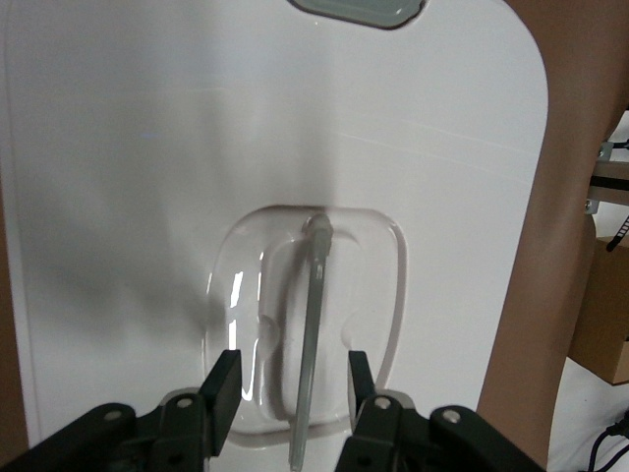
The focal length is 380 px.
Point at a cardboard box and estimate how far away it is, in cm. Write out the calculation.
Location: (600, 348)
Endpoints: (599, 239), (599, 376)
Size in the image = 376 − 239 = 137 px
Real size ≈ 17.0 cm
Distance from the camera = focal length × real size / size in the image = 380 × 17.0 / 137 = 47.2 cm
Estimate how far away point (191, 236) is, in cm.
15.2
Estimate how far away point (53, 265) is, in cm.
13.8
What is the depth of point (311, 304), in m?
0.175
